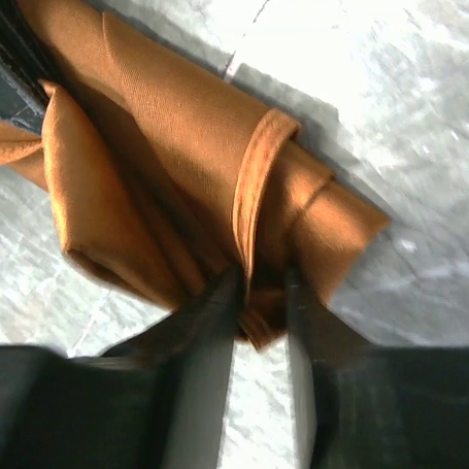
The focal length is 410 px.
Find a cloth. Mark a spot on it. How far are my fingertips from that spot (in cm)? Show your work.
Where the fingertips would meet: at (260, 279), depth ≈ 14.9 cm
Cloth: at (174, 176), depth ≈ 13.2 cm
Forward = object depth - fingertip depth = 13.2 - 14.9 = -1.7 cm
Right of the fingertips ≈ -2.7 cm
Down from the fingertips ≈ -3.5 cm
Straight-line distance = √(forward² + right² + down²) = √((-1.7)² + (-2.7)² + (-3.5)²) = 4.7 cm
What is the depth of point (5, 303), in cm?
30.5
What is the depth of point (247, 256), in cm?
12.9
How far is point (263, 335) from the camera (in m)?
0.142
